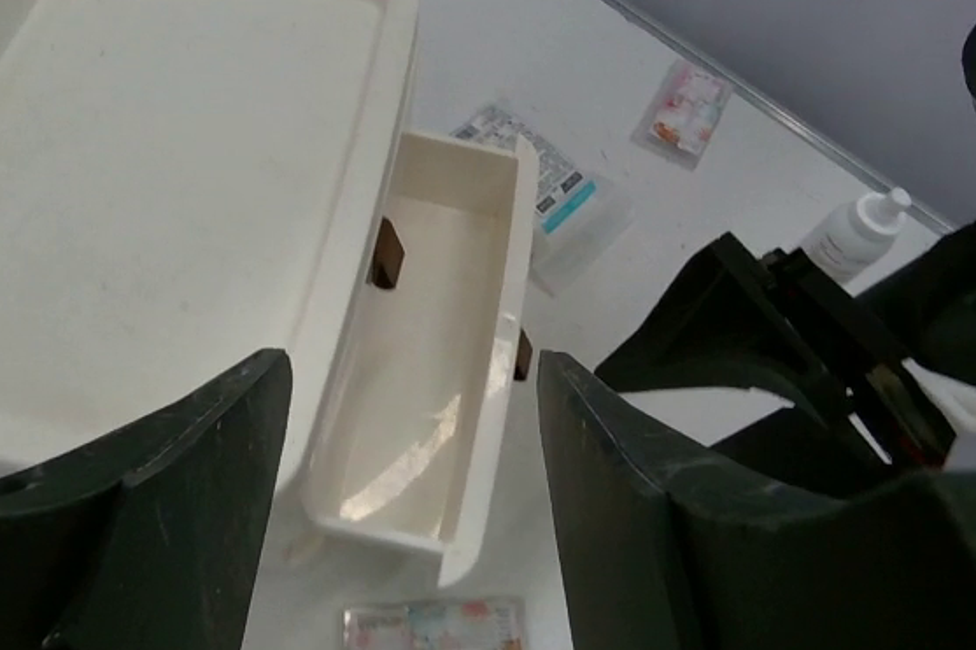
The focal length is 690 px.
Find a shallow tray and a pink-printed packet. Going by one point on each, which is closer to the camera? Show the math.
Shallow tray: pixel (116, 195), depth: about 28.2 cm
Pink-printed packet: pixel (686, 113), depth: about 64.6 cm
Comparison: 28.2 < 64.6
Closer to the camera: shallow tray
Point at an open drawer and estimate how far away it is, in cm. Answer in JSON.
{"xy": [423, 370], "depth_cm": 42.6}
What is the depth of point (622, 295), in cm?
56.2
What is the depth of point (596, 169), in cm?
62.0
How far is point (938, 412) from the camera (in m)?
0.20
